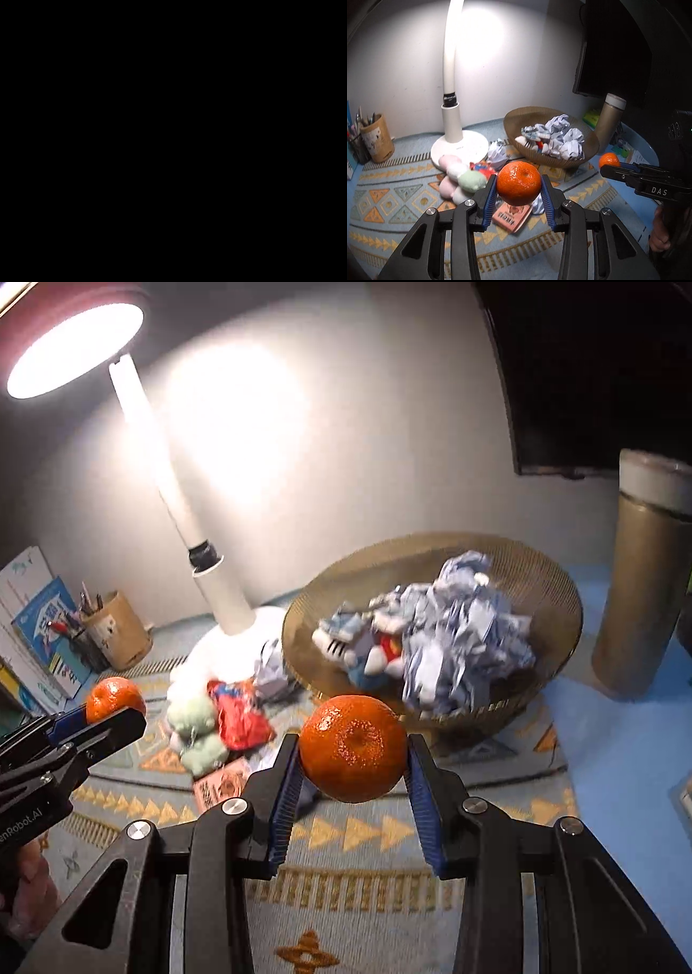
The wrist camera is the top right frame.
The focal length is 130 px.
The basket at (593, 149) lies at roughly 307 millimetres from the camera.
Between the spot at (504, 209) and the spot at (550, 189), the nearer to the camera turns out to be the spot at (550, 189).
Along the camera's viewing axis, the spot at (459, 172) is 206 millimetres out.
